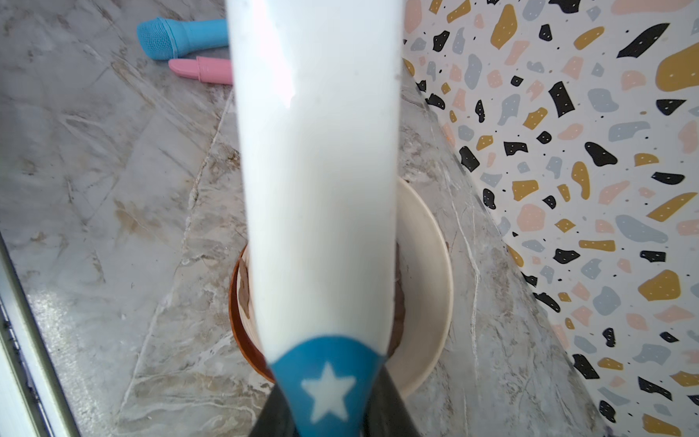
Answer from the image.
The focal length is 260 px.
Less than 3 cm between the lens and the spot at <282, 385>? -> No.
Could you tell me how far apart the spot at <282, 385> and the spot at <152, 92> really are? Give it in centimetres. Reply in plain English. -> Straight line: 43.4 cm.
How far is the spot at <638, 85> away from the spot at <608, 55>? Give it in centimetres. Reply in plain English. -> Estimated: 5.9 cm.
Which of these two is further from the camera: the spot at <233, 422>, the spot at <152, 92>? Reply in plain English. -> My answer is the spot at <152, 92>.
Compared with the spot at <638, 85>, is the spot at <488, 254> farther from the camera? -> Yes.
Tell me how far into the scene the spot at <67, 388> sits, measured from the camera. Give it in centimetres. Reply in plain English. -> About 24.0 cm from the camera.
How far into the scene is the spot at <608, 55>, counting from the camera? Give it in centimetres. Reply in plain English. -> Estimated at 42.0 cm.
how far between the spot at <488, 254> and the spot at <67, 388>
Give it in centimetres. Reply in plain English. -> Approximately 66.4 cm.
